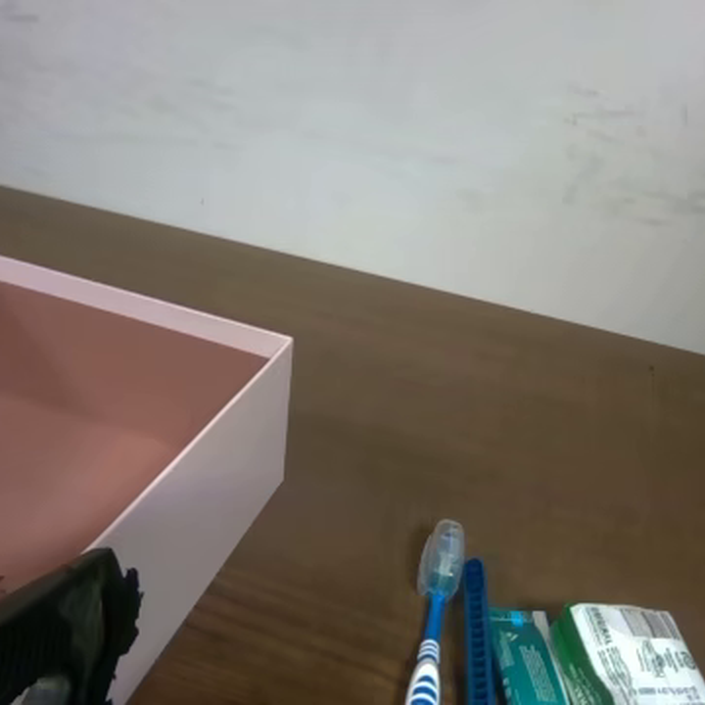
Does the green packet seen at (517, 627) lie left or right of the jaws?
Right
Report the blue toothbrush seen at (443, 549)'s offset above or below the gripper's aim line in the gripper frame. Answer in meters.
0.15 meters down
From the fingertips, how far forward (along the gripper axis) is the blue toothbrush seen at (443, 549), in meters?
0.17 meters
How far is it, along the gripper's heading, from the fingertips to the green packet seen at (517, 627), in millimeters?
142 millimeters
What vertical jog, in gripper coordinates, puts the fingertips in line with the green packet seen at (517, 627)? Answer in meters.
0.17 meters down
